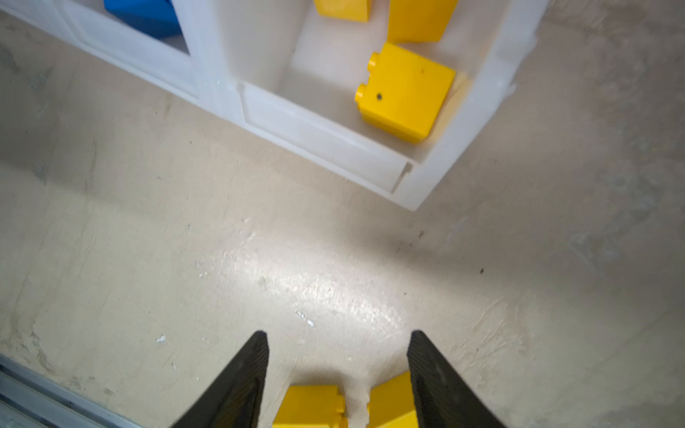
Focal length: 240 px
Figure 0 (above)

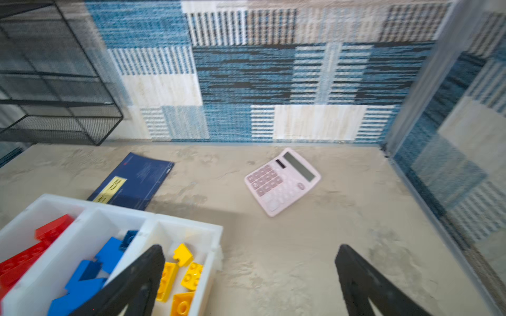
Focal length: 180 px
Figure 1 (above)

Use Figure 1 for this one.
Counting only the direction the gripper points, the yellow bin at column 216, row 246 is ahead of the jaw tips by 11.8 centimeters.
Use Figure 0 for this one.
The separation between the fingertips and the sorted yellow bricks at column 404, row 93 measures 11.5 centimeters.
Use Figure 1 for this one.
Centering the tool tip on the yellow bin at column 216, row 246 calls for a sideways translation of 4.8 centimeters to the left.
